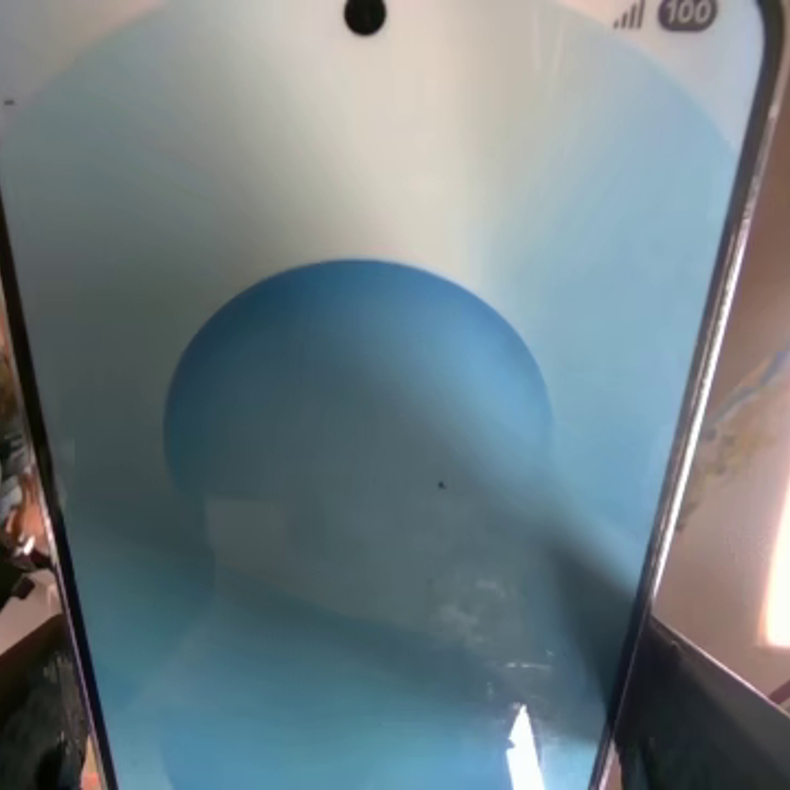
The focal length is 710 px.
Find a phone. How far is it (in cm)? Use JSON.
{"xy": [363, 211], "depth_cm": 6.7}
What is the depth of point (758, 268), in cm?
88.9
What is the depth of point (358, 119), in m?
0.064
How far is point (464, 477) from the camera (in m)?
0.079
